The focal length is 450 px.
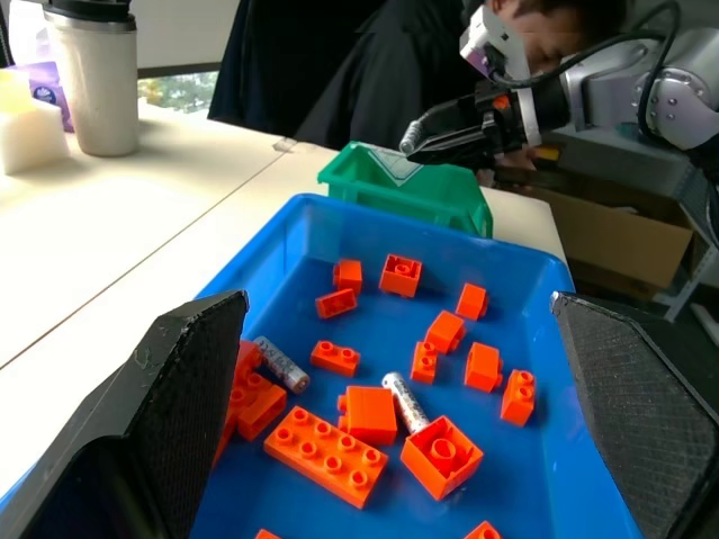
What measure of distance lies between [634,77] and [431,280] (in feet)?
0.696

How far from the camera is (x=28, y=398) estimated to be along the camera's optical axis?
0.780 feet

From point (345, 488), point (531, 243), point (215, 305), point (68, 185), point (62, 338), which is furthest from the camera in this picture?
point (531, 243)

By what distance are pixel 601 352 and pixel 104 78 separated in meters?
0.562

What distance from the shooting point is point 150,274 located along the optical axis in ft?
1.128

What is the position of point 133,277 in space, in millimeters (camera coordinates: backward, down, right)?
(-339, 6, -174)

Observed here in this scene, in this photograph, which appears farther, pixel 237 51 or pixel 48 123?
pixel 237 51

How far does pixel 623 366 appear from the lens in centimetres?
7.2

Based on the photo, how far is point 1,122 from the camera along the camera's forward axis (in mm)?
421

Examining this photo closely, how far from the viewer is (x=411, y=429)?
24.4 centimetres

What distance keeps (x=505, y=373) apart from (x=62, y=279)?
1.081ft

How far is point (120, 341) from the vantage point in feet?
0.924

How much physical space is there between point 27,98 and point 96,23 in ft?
0.342

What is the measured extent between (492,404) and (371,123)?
639 mm

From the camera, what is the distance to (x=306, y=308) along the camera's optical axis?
330 millimetres

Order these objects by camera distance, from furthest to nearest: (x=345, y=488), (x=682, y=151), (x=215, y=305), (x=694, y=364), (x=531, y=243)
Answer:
(x=531, y=243) → (x=682, y=151) → (x=345, y=488) → (x=215, y=305) → (x=694, y=364)

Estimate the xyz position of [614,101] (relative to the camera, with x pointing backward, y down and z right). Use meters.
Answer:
(-0.333, -0.127, 0.194)

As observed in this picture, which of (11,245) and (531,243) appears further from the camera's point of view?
(531,243)

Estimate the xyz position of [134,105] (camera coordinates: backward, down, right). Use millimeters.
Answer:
(-525, -196, -268)

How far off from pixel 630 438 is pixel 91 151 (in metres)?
0.592

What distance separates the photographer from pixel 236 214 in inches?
17.65

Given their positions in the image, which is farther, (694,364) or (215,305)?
(215,305)

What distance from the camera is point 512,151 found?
374 millimetres
